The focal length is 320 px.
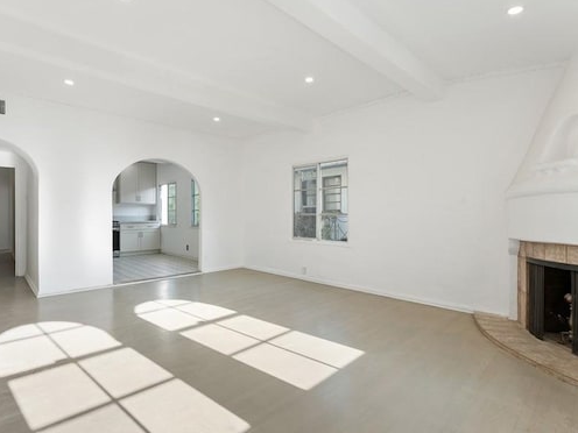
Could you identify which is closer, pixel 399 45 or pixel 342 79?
pixel 399 45

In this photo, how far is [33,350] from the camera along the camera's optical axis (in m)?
2.89

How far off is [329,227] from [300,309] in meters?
2.06

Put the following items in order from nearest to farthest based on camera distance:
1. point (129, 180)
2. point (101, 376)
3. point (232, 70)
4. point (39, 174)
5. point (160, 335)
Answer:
point (101, 376), point (160, 335), point (232, 70), point (39, 174), point (129, 180)

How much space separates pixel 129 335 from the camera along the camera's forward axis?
3322 millimetres

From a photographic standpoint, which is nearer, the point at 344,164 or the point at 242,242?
the point at 344,164

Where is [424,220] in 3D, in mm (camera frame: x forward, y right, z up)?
(4687, 1938, -57)

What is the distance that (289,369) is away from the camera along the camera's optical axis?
270 centimetres

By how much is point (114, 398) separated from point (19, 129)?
14.6ft

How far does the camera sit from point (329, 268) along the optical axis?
588 cm

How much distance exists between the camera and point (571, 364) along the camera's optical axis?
278 cm

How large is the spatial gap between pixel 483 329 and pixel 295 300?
235 centimetres

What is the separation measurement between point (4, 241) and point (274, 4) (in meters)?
12.7

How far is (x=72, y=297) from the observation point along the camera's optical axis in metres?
4.74

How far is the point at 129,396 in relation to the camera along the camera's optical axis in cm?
223

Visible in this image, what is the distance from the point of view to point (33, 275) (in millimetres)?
5393

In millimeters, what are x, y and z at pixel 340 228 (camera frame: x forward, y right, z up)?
(5850, 928, -220)

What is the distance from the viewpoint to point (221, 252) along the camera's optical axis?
724 cm

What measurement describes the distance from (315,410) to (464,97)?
4178mm

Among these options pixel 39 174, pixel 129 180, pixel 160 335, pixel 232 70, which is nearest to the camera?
pixel 160 335

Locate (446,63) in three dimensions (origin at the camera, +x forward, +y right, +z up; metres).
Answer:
(3.87, 1.86, 1.82)

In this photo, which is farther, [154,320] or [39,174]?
[39,174]

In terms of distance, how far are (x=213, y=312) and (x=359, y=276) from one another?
8.24ft
